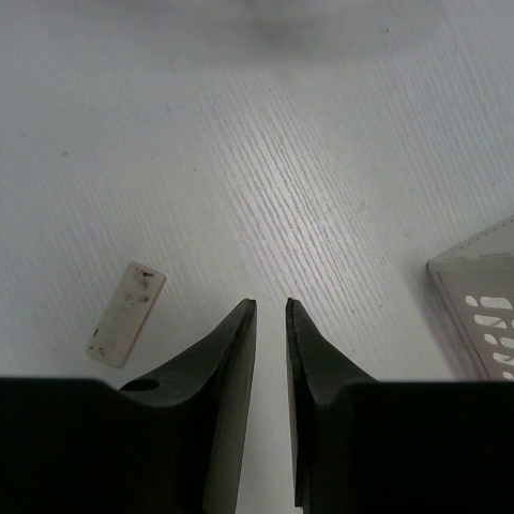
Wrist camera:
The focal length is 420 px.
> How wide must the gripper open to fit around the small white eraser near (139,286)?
2.2 centimetres
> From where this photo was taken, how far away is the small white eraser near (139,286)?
23.0 centimetres
